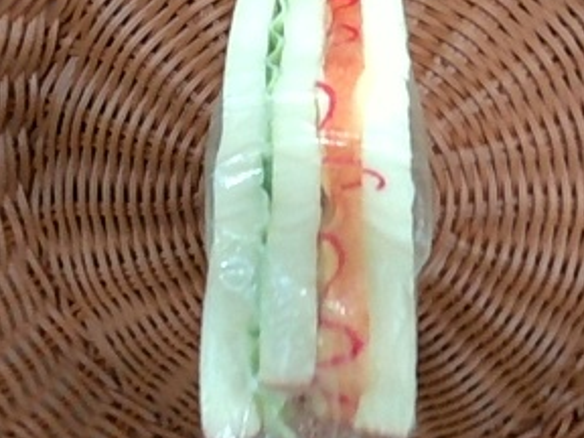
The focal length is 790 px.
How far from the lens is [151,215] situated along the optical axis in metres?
0.281

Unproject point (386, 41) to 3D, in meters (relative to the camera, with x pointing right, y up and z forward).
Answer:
(0.024, 0.045, 0.198)

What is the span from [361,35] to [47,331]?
163mm

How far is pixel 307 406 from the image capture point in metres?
0.166

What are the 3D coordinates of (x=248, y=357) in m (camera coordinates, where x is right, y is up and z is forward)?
(-0.009, -0.030, 0.169)

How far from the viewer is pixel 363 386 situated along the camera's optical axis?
0.552 feet

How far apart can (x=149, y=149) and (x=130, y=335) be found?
70mm

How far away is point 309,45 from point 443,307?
0.122m

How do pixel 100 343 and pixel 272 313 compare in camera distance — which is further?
pixel 100 343

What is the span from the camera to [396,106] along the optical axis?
0.189m

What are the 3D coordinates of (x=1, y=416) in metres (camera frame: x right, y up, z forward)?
(-0.097, -0.066, 0.267)

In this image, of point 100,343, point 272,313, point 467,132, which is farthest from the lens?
point 100,343

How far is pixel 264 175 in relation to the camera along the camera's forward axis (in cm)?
18.2

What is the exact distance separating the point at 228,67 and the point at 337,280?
65 millimetres

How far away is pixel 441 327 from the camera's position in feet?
0.925

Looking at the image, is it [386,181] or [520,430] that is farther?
[520,430]

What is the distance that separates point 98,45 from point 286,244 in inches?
5.21

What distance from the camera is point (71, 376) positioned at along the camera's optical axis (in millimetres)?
289

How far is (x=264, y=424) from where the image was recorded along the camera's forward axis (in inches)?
6.49

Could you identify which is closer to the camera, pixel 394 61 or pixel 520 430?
pixel 394 61

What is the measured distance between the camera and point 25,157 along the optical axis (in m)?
0.280

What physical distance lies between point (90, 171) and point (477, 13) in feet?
0.472

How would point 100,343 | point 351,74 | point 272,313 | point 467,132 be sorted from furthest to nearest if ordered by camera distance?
point 100,343 > point 467,132 > point 351,74 > point 272,313
